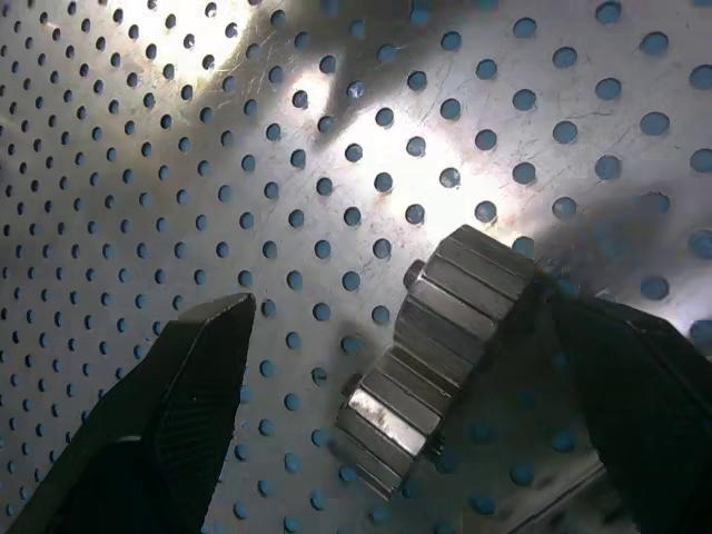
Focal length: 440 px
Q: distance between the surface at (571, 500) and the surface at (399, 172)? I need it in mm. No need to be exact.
111
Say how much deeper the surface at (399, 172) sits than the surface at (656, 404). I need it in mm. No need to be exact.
85
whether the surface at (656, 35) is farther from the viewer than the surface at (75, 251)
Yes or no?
No
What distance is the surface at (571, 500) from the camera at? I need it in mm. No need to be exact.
119
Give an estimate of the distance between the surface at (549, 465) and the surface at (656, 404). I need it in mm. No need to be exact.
65
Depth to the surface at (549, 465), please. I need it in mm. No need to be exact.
121
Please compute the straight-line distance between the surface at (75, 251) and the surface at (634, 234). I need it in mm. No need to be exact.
247
